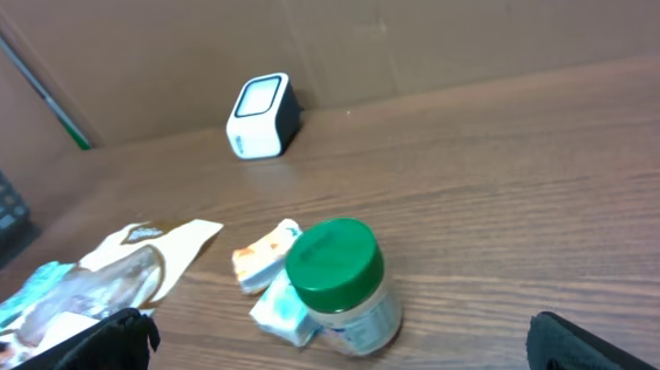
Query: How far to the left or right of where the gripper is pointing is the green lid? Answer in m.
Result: left by 0.010
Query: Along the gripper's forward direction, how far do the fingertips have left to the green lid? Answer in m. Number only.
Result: 0.137
